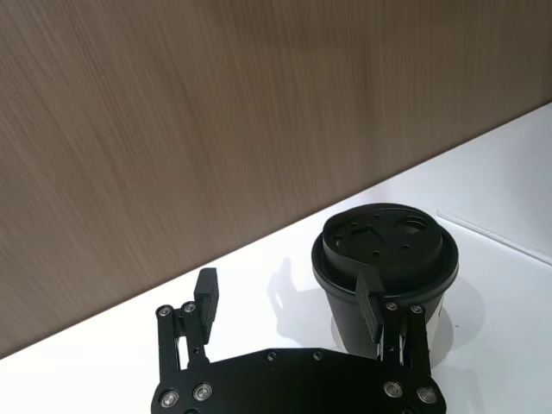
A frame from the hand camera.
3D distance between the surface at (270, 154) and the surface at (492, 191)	26.9 cm.
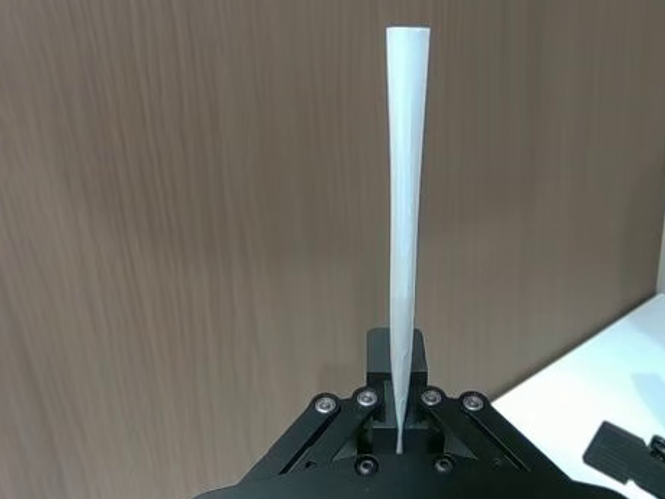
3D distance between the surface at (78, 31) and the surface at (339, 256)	18.3 cm.
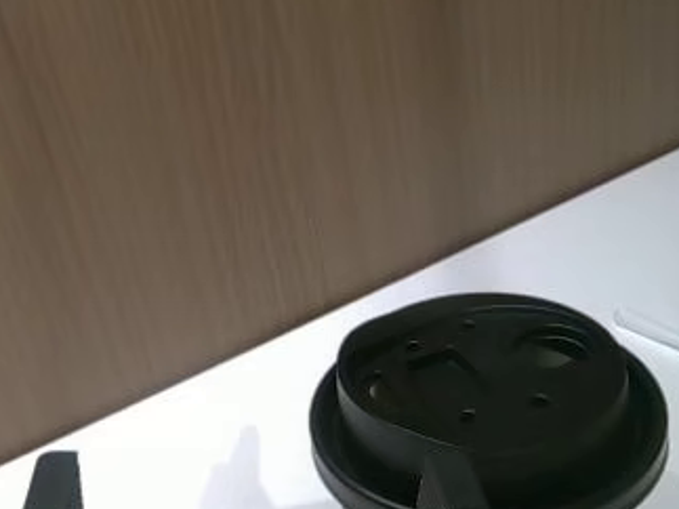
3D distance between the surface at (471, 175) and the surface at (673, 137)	15.7 cm.
